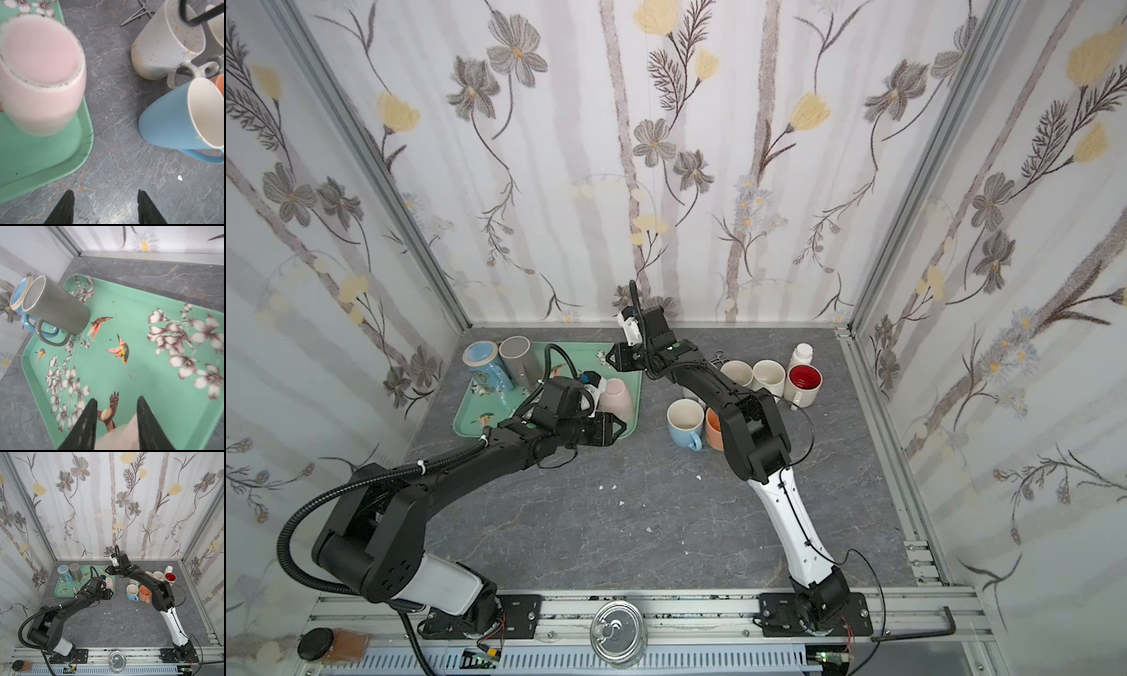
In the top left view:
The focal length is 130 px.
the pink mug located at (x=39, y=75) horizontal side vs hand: left
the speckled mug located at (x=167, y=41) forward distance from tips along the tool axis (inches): 5.9
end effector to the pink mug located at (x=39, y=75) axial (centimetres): 3.0
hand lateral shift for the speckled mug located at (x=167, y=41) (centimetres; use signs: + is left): -8.6
